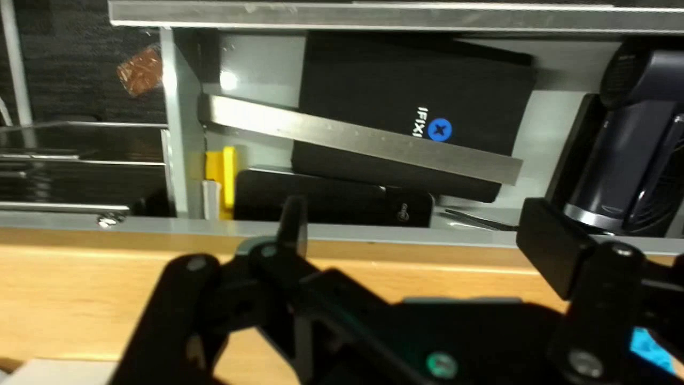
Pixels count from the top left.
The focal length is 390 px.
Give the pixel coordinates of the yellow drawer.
No yellow drawer in this image

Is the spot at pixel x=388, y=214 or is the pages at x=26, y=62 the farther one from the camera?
Not found

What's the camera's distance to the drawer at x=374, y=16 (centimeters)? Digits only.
29.4

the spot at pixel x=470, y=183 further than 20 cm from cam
Yes

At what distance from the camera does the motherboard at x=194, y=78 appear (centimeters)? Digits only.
Not visible

